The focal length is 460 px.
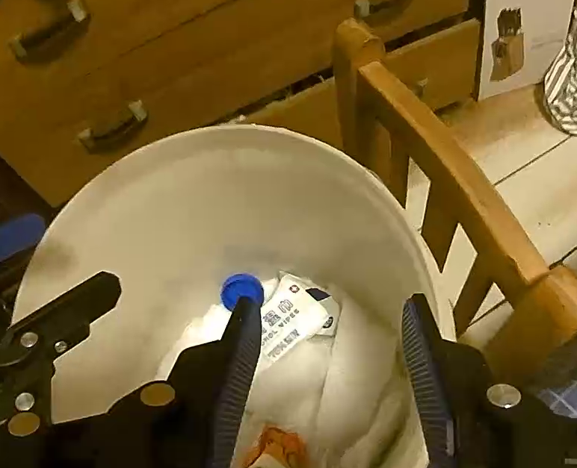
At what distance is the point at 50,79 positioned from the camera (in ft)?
1.654

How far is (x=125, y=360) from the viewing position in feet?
1.116

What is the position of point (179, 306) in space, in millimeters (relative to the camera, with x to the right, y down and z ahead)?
(-92, 61, 376)

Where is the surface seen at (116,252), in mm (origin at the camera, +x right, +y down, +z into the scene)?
(-118, 14, 301)

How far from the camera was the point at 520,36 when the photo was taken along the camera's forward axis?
73.4 centimetres

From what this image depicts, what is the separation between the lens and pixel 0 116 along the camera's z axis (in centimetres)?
51.1

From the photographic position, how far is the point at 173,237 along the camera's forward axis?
0.328m

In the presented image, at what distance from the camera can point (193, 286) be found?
1.226 ft

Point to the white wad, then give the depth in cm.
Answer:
(362,384), 34.7 cm

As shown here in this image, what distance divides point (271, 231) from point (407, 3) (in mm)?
490

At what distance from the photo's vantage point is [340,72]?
0.312 m

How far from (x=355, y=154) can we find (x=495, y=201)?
5.85 inches

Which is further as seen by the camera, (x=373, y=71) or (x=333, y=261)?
(x=333, y=261)

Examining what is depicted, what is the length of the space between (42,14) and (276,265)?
391 mm

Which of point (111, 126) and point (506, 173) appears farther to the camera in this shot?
point (506, 173)

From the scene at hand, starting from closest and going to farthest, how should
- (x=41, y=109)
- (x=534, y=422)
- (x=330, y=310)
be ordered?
1. (x=534, y=422)
2. (x=330, y=310)
3. (x=41, y=109)

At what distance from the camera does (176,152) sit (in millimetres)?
277

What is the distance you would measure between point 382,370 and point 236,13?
45.9cm
